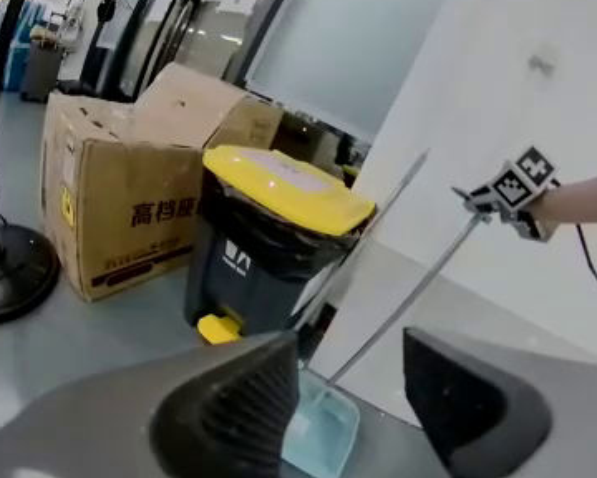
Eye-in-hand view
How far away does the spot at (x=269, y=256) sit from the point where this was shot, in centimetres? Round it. It's 52 centimeters away.
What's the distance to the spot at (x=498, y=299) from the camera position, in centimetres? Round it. Its depth is about 64 centimeters.
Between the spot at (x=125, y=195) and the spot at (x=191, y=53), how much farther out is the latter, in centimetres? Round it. About 78 centimeters further away.
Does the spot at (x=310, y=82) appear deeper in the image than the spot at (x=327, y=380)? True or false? True
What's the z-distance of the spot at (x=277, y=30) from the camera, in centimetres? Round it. About 114 centimeters from the camera.
